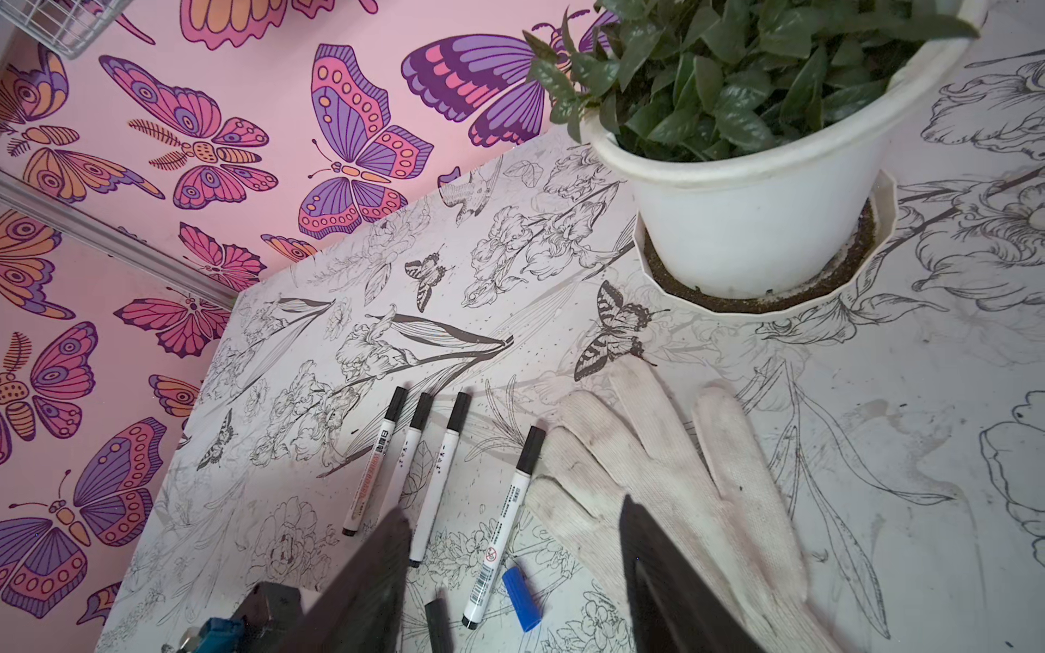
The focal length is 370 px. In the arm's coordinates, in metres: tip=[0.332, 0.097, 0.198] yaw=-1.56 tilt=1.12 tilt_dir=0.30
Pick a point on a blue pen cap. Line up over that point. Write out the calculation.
Blue pen cap: at (528, 613)
Where the gripper would land: (666, 559)
Offset right in the image ≈ -0.092 m
Offset up in the image ≈ -0.028 m
Image right, in the arm's axes = (cos(yaw), sin(yaw)) = (cos(-1.56), sin(-1.56)) = (0.011, -1.000)
Image up, in the arm's axes = (-sin(yaw), cos(yaw)) = (1.000, 0.011)
Move = offset right × image right + offset up × image up = -0.092 × (0.011, -1.000) + (-0.028) × (1.000, 0.011) = (-0.029, 0.092) m
New position = tip + move = (0.332, 0.097) + (-0.029, 0.092) = (0.303, 0.189) m
Distance to move = √((-0.029)² + 0.092²) = 0.096 m
Lined up before the move (within 0.02 m)? 0.096 ≥ 0.02, so no
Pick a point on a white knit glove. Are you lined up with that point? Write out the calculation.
White knit glove: at (720, 513)
Where the gripper would land: (666, 559)
Offset right in the image ≈ 0.037 m
Offset up in the image ≈ 0.022 m
Image right, in the arm's axes = (cos(yaw), sin(yaw)) = (cos(-1.56), sin(-1.56)) = (0.011, -1.000)
Image up, in the arm's axes = (-sin(yaw), cos(yaw)) = (1.000, 0.011)
Move = offset right × image right + offset up × image up = 0.037 × (0.011, -1.000) + 0.022 × (1.000, 0.011) = (0.022, -0.037) m
New position = tip + move = (0.332, 0.097) + (0.022, -0.037) = (0.354, 0.060) m
Distance to move = √(0.022² + (-0.037)²) = 0.043 m
Lined up (within 0.02 m)? 0.043 ≥ 0.02, so no
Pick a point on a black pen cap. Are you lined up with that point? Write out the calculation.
Black pen cap: at (462, 402)
Where the gripper would land: (666, 559)
Offset right in the image ≈ -0.156 m
Offset up in the image ≈ 0.121 m
Image right, in the arm's axes = (cos(yaw), sin(yaw)) = (cos(-1.56), sin(-1.56)) = (0.011, -1.000)
Image up, in the arm's axes = (-sin(yaw), cos(yaw)) = (1.000, 0.011)
Move = offset right × image right + offset up × image up = -0.156 × (0.011, -1.000) + 0.121 × (1.000, 0.011) = (0.119, 0.157) m
New position = tip + move = (0.332, 0.097) + (0.119, 0.157) = (0.451, 0.254) m
Distance to move = √(0.119² + 0.157²) = 0.197 m
Lined up (within 0.02 m)? 0.197 ≥ 0.02, so no
